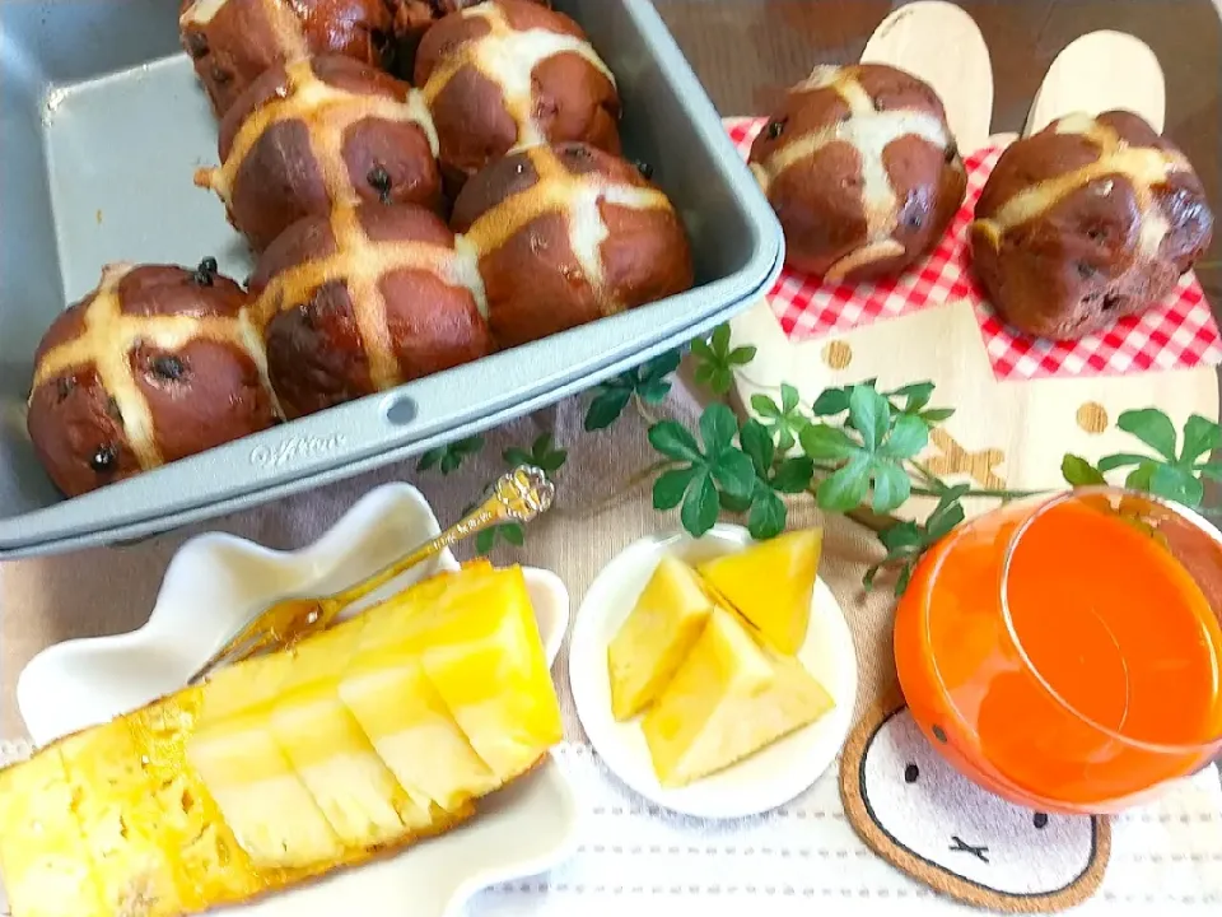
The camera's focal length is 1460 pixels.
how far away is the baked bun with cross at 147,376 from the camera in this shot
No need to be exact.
about 424 millimetres

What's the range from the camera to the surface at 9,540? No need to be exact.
about 397 millimetres

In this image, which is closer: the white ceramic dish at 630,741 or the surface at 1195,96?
the white ceramic dish at 630,741

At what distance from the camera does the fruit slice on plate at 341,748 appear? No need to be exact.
about 396 millimetres

